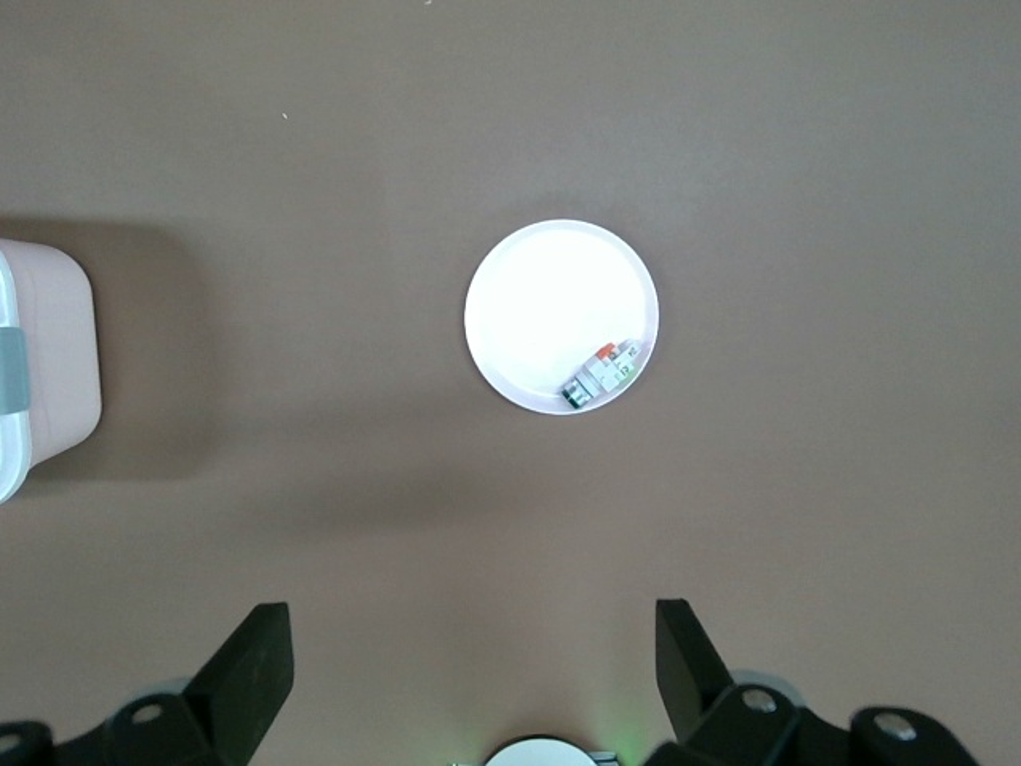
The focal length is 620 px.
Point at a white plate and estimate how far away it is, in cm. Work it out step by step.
Position in the image: (562, 291)
Edges: (465, 317), (658, 317)
Apparent span = 658 - 465 = 193 px
Actual span ≈ 18.5 cm
Distance from the camera = focal length × actual span / apparent span = 620 × 18.5 / 193 = 59.4 cm
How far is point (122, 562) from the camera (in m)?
0.647
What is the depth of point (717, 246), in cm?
59.3
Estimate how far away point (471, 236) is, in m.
0.592
